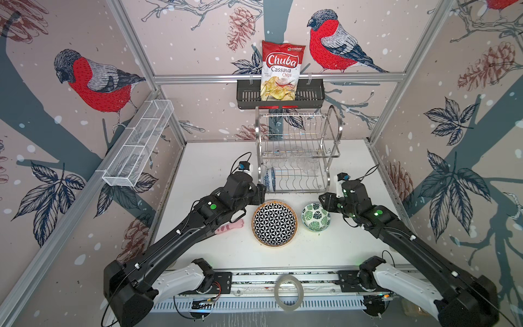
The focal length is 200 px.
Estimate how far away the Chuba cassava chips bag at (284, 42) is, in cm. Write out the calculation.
Edge pixels: (262, 40), (305, 45)
True size ≈ 18.3 cm
Size in pixels = sqrt((305 - 262)^2 + (45 - 40)^2) = 43 px
Depth = focal length * true size / size in pixels = 200 * 18.3 / 43 = 85.1 cm
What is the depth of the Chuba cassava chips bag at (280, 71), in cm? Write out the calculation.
Edge pixels: (261, 70), (299, 72)
True size ≈ 16.5 cm
Size in pixels = sqrt((299 - 261)^2 + (72 - 70)^2) = 38 px
Depth = focal length * true size / size in pixels = 200 * 16.5 / 38 = 86.8 cm
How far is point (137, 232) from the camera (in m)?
0.850
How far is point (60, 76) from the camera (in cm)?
55.5
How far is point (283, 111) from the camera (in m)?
1.137
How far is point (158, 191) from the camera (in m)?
1.020
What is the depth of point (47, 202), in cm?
51.5
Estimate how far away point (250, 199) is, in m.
0.648
